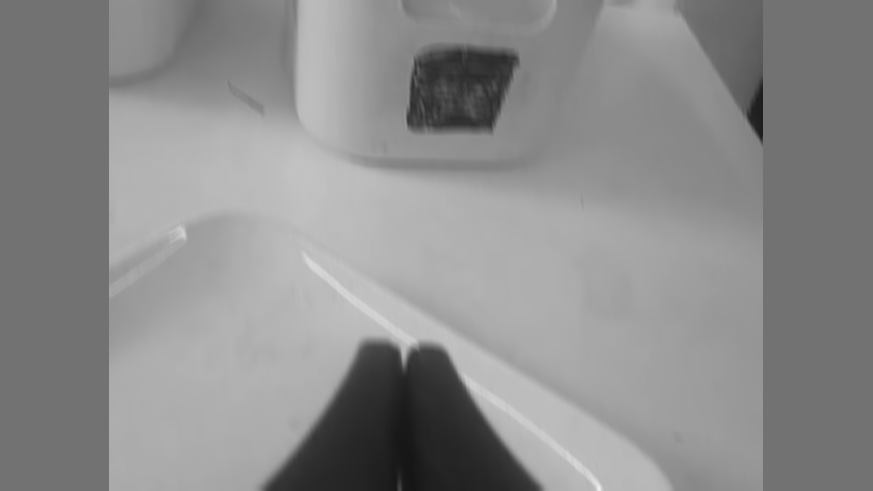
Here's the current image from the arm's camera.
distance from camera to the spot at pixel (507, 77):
390 millimeters
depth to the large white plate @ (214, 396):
292 millimeters
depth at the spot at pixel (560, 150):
476 millimeters
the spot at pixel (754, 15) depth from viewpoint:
770 millimeters
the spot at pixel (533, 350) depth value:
340 millimeters
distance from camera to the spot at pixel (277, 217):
378 millimeters
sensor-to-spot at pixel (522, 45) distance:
375 millimeters
